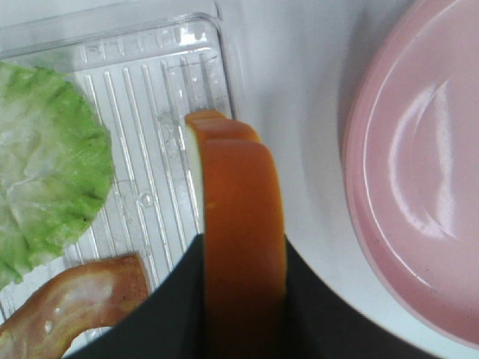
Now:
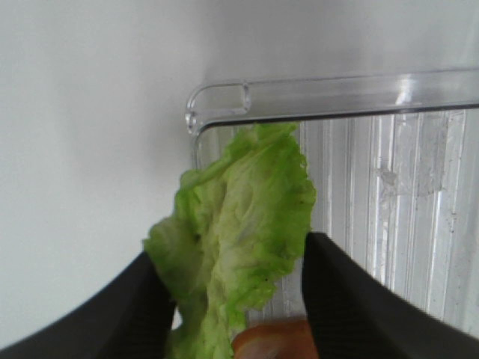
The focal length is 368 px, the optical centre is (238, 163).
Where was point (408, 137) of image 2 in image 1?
[178, 86]
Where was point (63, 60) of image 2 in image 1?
out of view
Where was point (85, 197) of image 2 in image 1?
out of view
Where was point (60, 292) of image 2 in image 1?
out of view
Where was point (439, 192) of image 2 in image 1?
hidden
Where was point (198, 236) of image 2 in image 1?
out of view
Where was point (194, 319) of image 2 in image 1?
moved
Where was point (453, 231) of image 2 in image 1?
hidden
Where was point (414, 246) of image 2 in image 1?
hidden
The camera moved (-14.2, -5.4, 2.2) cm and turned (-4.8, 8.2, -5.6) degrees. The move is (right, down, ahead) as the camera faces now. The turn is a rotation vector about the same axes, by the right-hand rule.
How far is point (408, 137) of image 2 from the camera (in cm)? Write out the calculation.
Match in image 1: (178, 86)
Lens distortion: small
Corrected for the turn = (178, 86) rotated by (4.8, -8.2, 5.6) degrees = (130, 41)
Parallax in x = 130 - 408 = -278 px
Pixels from centre = 130 - 238 = -108 px
Depth = (focal length * move right - pixels from centre * move ahead) / parallax = (368 * (-14.2) - (-108) * 2.2) / (-278) = (-5225.6 - (-237.6)) / (-278) = -4988 / (-278) = 17.9 cm
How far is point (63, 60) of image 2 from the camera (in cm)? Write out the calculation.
Match in image 1: out of view, so can't triangulate
Estimated depth ~ 16.1 cm
